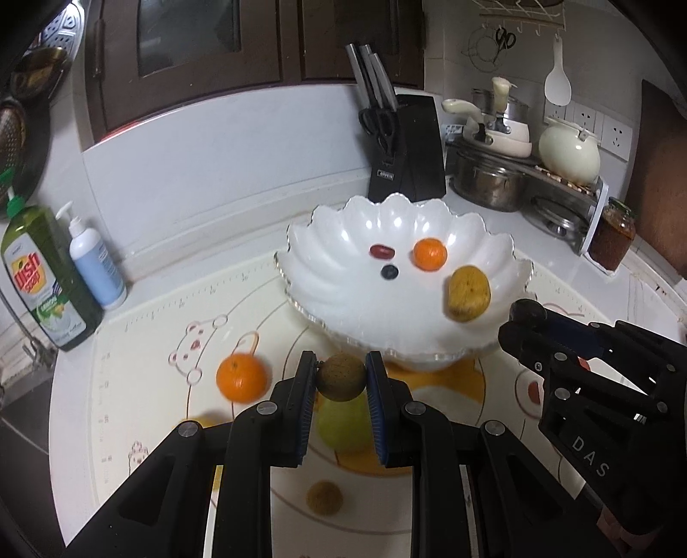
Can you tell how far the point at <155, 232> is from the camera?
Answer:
The estimated depth of the point at <155, 232> from the camera is 35.7 cm.
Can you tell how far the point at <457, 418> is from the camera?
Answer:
The estimated depth of the point at <457, 418> from the camera is 19.5 cm.
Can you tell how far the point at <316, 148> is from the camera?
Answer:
The estimated depth of the point at <316, 148> from the camera is 44.3 cm.
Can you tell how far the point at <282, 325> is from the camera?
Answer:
The estimated depth of the point at <282, 325> from the camera is 28.5 cm.
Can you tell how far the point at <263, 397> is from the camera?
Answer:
The estimated depth of the point at <263, 397> from the camera is 21.8 cm.
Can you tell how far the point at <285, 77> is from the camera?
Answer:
The estimated depth of the point at <285, 77> from the camera is 37.6 cm.
